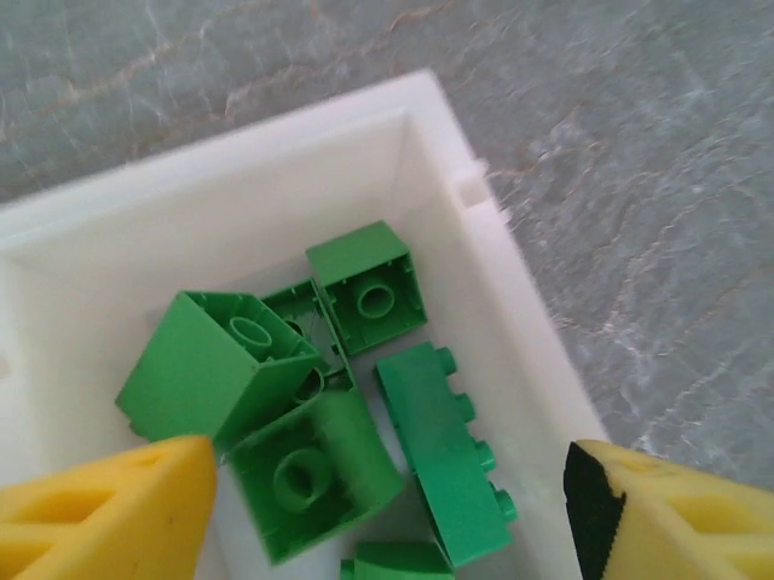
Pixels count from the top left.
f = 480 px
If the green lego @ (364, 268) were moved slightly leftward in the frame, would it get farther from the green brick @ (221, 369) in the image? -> no
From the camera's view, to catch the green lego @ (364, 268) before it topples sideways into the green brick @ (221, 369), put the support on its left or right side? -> left
